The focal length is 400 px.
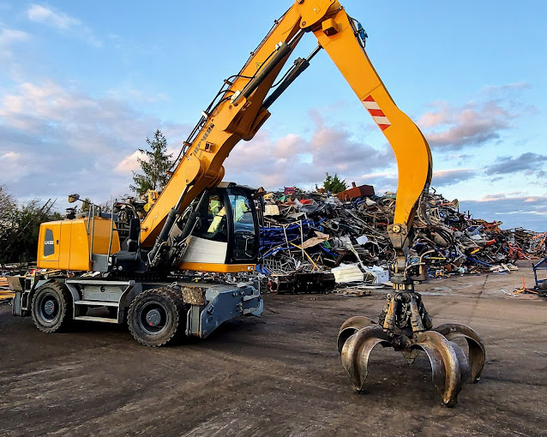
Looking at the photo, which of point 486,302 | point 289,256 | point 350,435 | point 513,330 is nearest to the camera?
point 350,435

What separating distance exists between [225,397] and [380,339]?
195 cm

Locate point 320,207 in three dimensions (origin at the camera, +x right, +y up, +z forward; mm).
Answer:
(2395, 549, 20344)

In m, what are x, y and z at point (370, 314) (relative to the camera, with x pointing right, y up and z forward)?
(2.52, -2.50, 10.28)

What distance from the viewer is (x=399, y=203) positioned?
5.00 m

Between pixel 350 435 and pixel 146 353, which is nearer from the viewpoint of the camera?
pixel 350 435

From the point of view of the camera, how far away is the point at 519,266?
82.1ft

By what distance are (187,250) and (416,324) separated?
4.71 meters

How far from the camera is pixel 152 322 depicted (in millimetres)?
7078

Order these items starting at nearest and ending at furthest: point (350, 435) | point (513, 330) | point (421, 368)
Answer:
point (350, 435) → point (421, 368) → point (513, 330)

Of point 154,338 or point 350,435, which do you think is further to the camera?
point 154,338

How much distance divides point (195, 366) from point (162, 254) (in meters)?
2.63

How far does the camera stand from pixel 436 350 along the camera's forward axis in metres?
4.28

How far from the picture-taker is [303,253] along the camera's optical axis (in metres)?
17.7

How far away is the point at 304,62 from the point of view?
6656mm

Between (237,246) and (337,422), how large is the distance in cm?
424

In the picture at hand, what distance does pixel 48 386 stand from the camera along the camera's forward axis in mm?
5137

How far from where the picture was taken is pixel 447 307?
1141 centimetres

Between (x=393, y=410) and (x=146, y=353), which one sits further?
(x=146, y=353)

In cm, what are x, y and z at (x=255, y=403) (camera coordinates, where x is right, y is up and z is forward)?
(-20, -210, 450)

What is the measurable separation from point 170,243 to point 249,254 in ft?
5.18

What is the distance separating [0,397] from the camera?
4.76 m

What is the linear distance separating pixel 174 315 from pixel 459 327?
4.45 m
